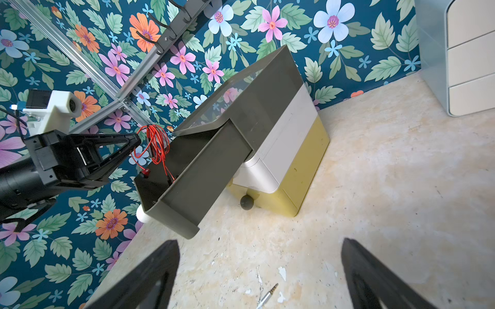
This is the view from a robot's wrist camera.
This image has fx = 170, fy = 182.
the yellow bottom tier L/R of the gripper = right
